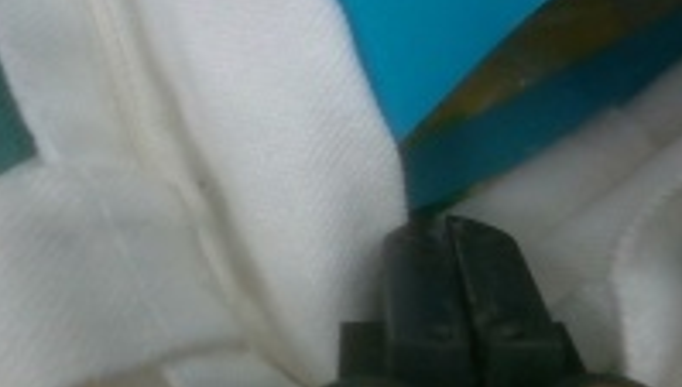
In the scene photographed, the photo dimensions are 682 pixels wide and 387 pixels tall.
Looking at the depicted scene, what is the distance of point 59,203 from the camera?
3.71 inches

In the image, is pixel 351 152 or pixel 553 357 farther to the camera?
pixel 351 152

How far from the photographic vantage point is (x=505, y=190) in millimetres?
125

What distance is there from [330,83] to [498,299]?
34 millimetres

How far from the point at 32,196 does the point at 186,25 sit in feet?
0.09

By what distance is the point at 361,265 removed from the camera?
0.10 m

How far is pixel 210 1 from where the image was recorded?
9.7 centimetres

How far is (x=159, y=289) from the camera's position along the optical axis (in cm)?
9.7

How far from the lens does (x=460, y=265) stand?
3.58 inches

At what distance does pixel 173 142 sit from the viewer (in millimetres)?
102

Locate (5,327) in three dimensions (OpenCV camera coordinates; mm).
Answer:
(-39, 16, 88)

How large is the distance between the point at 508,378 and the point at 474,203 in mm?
55

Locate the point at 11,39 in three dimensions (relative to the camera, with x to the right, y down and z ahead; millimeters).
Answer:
(-42, -20, 97)

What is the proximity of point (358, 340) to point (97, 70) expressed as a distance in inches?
1.98

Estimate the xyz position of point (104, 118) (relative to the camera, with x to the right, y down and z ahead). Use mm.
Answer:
(-32, -10, 102)

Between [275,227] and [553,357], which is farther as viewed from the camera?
[275,227]

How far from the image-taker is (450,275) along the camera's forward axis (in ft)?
0.29

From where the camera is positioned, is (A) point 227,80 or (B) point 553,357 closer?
(B) point 553,357

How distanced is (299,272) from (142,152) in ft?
0.09

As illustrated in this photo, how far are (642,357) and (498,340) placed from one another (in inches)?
0.99

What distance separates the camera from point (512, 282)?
8.6 centimetres
